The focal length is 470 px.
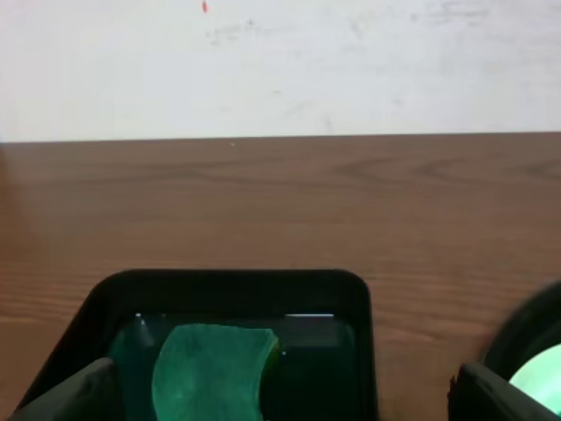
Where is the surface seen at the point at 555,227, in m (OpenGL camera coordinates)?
(0.242, -0.015, -0.404)

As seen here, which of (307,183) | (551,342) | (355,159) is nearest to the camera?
(551,342)

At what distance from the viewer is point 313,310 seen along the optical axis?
330 millimetres

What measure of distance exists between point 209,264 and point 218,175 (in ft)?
0.544

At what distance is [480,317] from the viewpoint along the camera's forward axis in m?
0.324

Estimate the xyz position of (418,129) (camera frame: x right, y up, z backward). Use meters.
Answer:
(0.175, 0.102, -0.589)

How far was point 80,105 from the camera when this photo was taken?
641mm

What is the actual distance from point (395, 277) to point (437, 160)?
0.213 m

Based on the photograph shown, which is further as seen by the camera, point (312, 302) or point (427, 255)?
point (427, 255)

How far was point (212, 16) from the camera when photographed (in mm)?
553

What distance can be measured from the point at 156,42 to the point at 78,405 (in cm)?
56.9

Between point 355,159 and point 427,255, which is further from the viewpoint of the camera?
point 355,159

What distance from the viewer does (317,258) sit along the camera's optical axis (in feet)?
1.302

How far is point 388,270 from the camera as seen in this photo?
377 millimetres

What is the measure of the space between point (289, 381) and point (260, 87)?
400mm

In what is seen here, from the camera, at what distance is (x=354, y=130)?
603 mm

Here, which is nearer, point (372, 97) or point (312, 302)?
point (312, 302)

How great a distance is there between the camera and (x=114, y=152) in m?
0.630

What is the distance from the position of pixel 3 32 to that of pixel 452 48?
0.555 m

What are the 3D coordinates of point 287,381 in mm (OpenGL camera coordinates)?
(5, -106, -288)

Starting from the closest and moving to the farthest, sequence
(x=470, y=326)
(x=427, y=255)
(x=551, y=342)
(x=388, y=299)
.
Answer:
(x=551, y=342), (x=470, y=326), (x=388, y=299), (x=427, y=255)

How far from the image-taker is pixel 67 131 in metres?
0.665

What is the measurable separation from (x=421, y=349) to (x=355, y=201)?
19.6 cm
